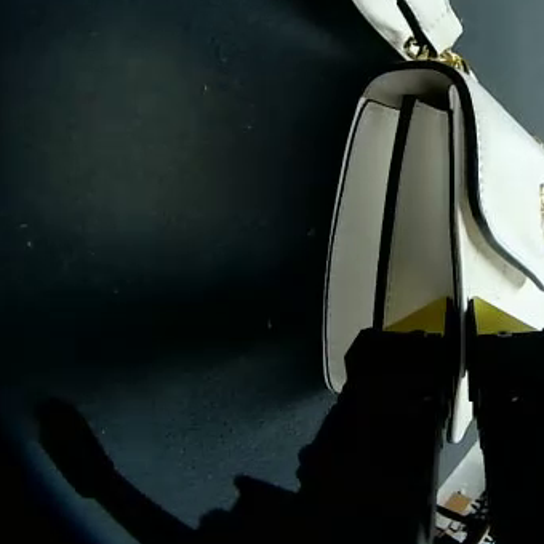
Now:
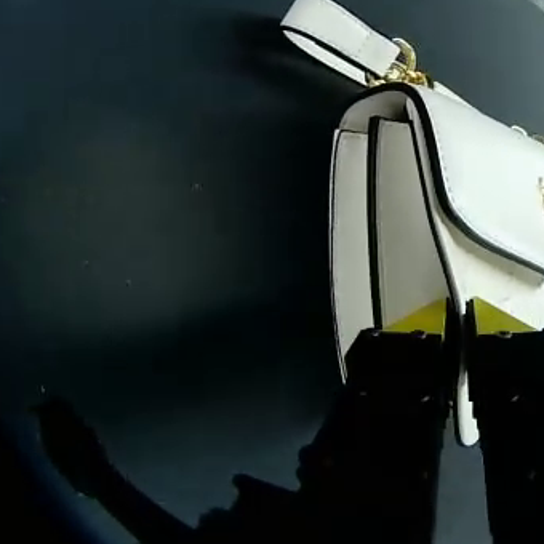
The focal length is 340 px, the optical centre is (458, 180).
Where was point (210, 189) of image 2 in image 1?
moved
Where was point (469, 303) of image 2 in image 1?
moved
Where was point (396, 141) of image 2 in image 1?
moved
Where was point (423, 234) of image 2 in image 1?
moved
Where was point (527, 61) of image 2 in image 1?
out of view
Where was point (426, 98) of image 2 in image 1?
moved
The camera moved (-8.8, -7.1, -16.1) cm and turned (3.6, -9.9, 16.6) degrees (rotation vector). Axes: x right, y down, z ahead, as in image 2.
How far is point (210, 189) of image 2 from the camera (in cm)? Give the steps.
In image 1: it moved, so can't triangulate
Depth ~ 10.4 cm
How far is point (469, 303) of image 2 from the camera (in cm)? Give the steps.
In image 1: it moved, so can't triangulate
Depth ~ 11.0 cm
